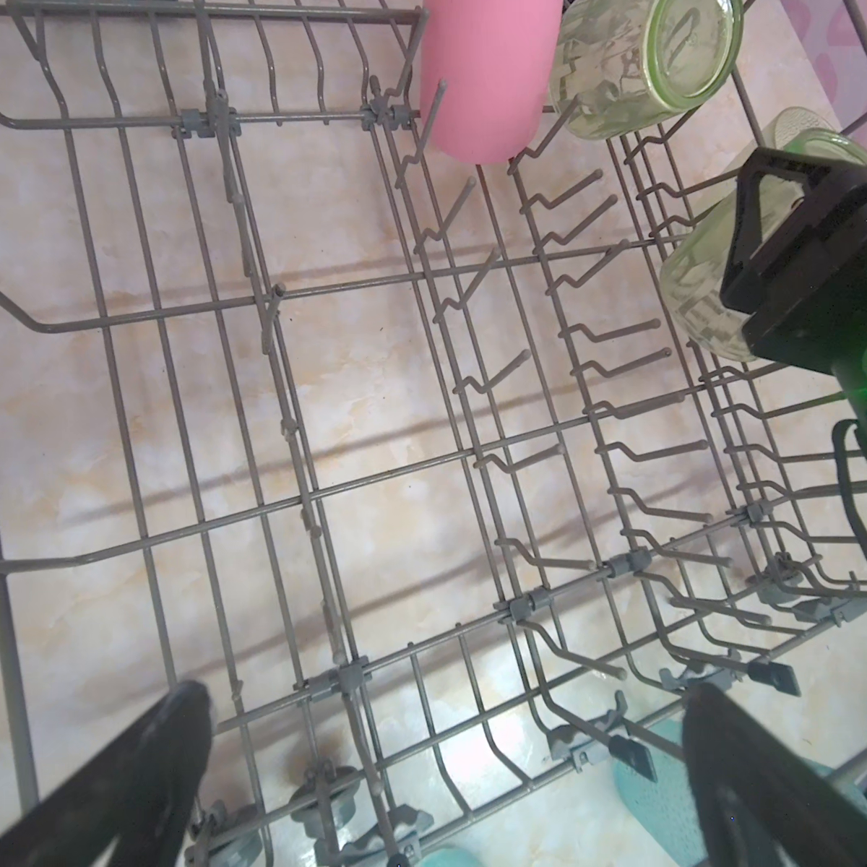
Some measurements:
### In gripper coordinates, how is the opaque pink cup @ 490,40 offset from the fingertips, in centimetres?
2.8 centimetres right / 14.3 centimetres up / 23.1 centimetres forward.

